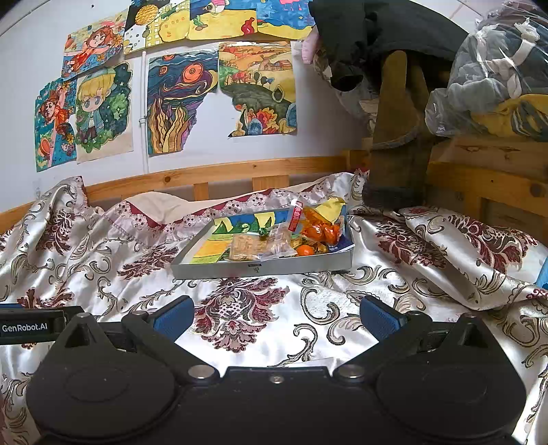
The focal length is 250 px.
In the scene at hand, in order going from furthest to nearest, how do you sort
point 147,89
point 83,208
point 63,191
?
point 147,89, point 83,208, point 63,191

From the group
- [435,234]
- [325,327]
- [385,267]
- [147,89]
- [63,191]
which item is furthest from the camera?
[147,89]

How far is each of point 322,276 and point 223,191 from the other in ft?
1.663

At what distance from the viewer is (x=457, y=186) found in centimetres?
42.6

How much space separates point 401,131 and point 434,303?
12.51 inches

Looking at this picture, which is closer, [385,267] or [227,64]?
[385,267]

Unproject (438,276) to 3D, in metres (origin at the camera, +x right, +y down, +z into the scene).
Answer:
(0.235, 0.059, 0.316)

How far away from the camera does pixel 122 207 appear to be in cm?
62.9

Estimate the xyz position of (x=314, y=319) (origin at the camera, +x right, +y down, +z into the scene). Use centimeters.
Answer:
(5.0, 11.2, 33.1)

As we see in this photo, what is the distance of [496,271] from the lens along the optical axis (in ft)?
0.681

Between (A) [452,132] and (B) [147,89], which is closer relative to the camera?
(A) [452,132]

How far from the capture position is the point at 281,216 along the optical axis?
66.4cm

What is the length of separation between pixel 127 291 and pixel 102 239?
0.267m

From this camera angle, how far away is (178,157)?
31.68 inches

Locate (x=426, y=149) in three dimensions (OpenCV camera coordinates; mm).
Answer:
(305, -178, 437)

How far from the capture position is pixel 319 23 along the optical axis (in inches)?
18.55

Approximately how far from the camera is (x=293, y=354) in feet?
0.912

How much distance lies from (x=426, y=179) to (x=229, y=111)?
650mm

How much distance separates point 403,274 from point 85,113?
1.110 meters

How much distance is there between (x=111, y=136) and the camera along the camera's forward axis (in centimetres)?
73.1

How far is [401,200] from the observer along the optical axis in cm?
48.0

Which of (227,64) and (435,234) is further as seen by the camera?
(227,64)

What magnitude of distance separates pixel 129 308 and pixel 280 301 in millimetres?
266
